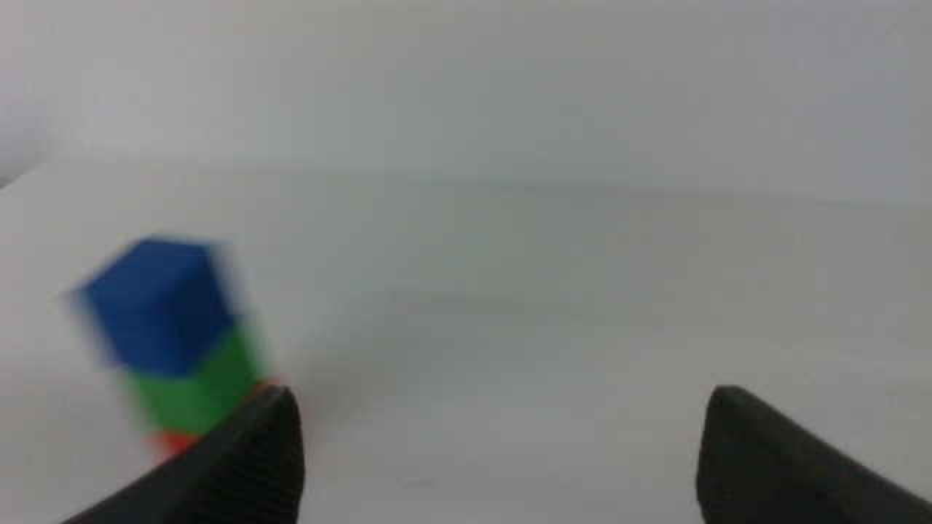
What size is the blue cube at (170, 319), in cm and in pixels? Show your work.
True span ≈ 7.2 cm
Endpoints: (133, 246), (196, 368)
Apparent span = √((196 − 133)² + (368 − 246)²) = 137 px
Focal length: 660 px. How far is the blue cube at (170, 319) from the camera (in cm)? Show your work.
Depth = focal length × true span ÷ apparent span = 660 × 7.2 ÷ 137 = 34.7 cm
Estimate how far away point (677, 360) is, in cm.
44.3
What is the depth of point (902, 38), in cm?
49.0
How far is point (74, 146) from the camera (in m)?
0.76
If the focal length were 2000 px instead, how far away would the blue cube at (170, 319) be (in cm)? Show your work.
Depth = focal length × true span ÷ apparent span = 2000 × 7.2 ÷ 137 = 105.1 cm
